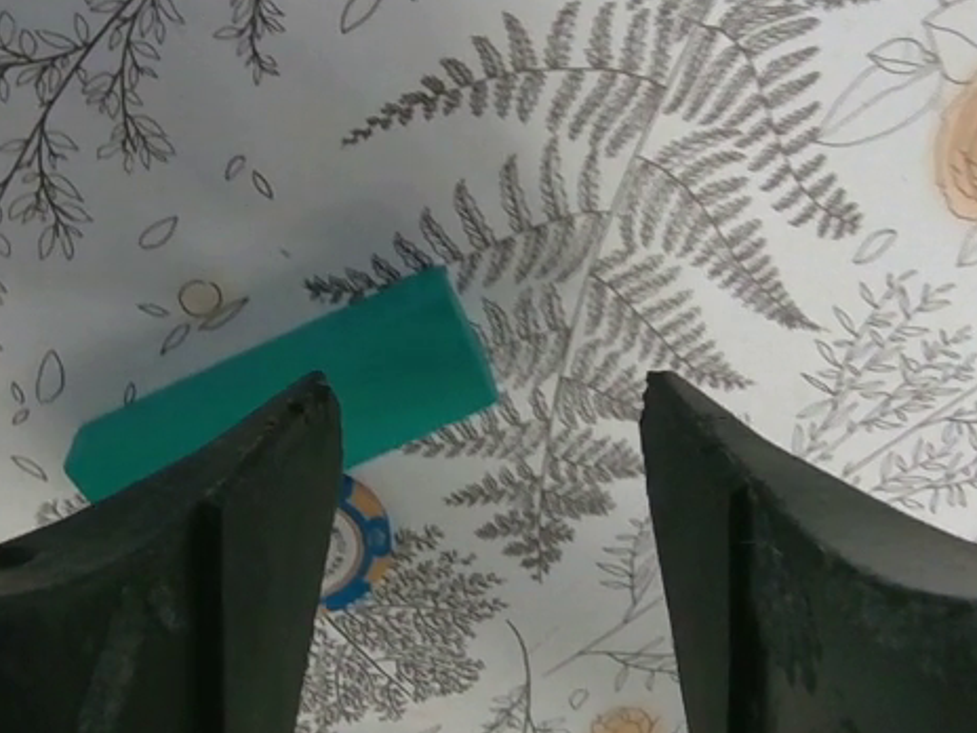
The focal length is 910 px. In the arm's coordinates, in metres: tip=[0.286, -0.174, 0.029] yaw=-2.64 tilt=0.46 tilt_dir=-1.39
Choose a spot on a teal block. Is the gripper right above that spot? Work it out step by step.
Teal block: at (396, 354)
Going straight down, the gripper lands at: (479, 357)
Offset right in the picture ≈ -0.014 m
Offset up in the picture ≈ 0.002 m
Picture right, in the arm's axes = (cos(yaw), sin(yaw)) = (cos(-2.64), sin(-2.64)) = (-0.877, -0.481)
Picture up, in the arm's axes = (-sin(yaw), cos(yaw)) = (0.481, -0.877)
Move = offset right × picture right + offset up × picture up = -0.014 × (-0.877, -0.481) + 0.002 × (0.481, -0.877) = (0.013, 0.005) m
Goal = tip + move = (0.286, -0.174) + (0.013, 0.005) = (0.299, -0.169) m
Distance to move = √(0.013² + 0.005²) = 0.014 m
Lined up (within 0.02 m)? 0.014 < 0.02, so yes
